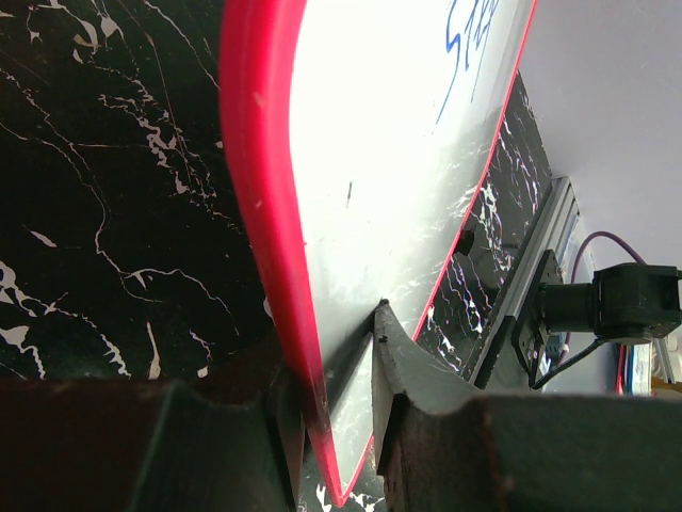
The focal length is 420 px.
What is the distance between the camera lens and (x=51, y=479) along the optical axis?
1.03 inches

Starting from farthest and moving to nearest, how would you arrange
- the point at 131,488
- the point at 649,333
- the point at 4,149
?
the point at 649,333, the point at 4,149, the point at 131,488

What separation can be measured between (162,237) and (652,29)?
68.3 centimetres

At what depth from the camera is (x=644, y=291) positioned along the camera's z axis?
44.2 cm

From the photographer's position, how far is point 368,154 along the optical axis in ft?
0.295

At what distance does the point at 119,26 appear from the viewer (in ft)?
0.661

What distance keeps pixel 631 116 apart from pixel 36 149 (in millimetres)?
751

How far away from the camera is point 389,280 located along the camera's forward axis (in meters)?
0.139

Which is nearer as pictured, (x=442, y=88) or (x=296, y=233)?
(x=296, y=233)

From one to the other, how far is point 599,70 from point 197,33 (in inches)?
24.11

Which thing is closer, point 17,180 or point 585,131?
point 17,180

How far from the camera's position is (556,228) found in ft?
2.130

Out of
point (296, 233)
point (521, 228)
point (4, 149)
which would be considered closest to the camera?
point (296, 233)

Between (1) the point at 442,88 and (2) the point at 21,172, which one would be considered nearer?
(1) the point at 442,88

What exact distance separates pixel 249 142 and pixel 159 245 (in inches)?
6.66

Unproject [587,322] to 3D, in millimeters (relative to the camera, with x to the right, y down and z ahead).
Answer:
(288, 74, 484)

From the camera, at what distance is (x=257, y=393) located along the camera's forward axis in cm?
6.6

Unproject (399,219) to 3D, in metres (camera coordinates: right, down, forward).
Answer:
(0.017, -0.012, 0.127)

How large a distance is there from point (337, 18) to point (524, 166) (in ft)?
1.969

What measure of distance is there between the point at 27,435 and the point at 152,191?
0.643ft

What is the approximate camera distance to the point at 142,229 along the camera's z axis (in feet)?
0.651

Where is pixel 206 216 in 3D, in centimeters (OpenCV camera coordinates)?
(-7.4, -2.4, 22.5)

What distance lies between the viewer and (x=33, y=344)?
15.9 cm
